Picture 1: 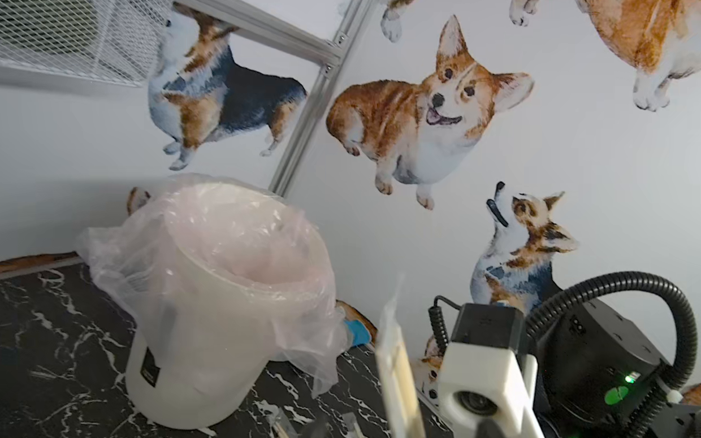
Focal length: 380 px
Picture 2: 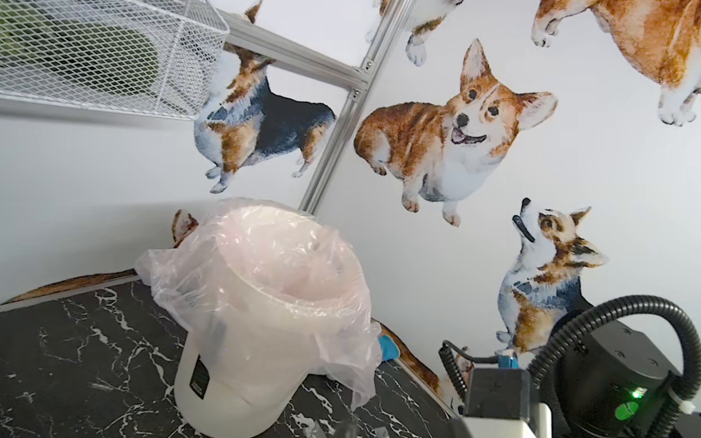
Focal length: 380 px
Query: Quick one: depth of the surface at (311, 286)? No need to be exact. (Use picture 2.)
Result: 52 cm.
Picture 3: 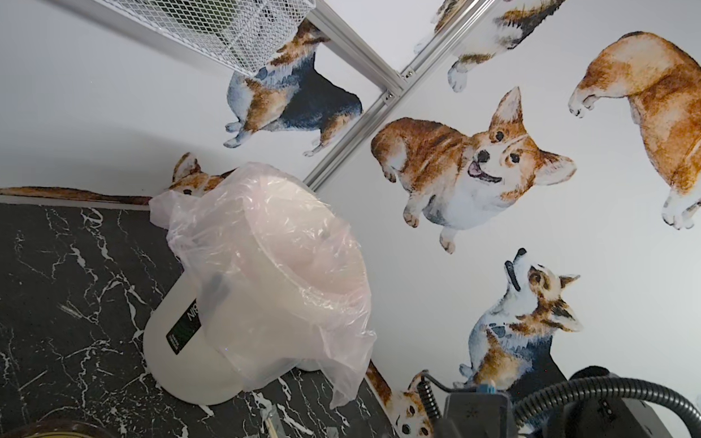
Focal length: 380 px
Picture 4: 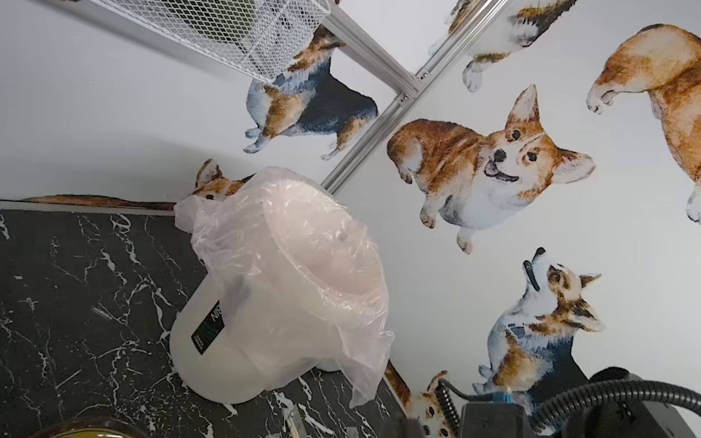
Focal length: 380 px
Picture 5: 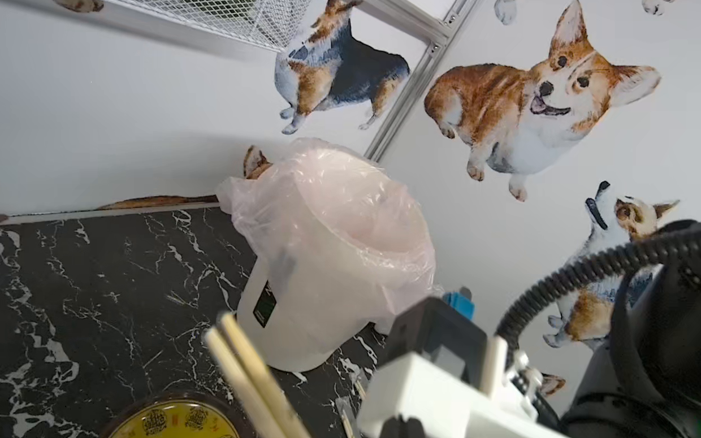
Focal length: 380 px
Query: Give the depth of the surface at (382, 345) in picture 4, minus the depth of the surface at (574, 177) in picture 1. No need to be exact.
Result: -18 cm.
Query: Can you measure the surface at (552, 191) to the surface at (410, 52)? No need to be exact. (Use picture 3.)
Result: 39 cm.
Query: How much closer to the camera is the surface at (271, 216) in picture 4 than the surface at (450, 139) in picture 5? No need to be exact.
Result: 37 cm.
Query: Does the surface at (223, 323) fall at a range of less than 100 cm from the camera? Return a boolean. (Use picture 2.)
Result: True
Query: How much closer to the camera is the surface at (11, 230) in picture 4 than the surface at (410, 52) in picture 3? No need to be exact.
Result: 27 cm.
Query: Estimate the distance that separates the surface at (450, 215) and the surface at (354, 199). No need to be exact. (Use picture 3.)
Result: 24 cm.
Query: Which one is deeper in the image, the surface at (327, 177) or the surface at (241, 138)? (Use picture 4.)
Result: The surface at (327, 177).
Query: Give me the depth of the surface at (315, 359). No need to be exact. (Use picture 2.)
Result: 39 cm.
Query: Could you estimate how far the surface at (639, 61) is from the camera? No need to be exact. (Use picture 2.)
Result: 56 cm.
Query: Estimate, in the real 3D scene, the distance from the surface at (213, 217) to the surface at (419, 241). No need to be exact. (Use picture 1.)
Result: 42 cm.
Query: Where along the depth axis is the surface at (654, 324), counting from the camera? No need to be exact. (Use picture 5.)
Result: 15 cm.
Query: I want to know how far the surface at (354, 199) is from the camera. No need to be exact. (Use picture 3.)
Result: 91 cm.
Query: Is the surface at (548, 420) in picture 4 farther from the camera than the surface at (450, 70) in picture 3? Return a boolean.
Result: False
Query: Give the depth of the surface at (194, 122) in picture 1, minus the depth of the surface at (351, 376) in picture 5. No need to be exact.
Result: 11 cm.
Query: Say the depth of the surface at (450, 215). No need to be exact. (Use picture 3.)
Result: 78 cm.
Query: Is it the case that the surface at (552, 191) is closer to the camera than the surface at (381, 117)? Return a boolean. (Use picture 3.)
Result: True
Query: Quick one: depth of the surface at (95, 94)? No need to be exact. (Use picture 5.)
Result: 52 cm.
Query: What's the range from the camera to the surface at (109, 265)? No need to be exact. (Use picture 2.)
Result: 68 cm.
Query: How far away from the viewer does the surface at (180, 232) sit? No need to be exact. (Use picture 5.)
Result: 64 cm.
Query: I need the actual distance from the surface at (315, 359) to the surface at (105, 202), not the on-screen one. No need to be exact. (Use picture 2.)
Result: 42 cm.
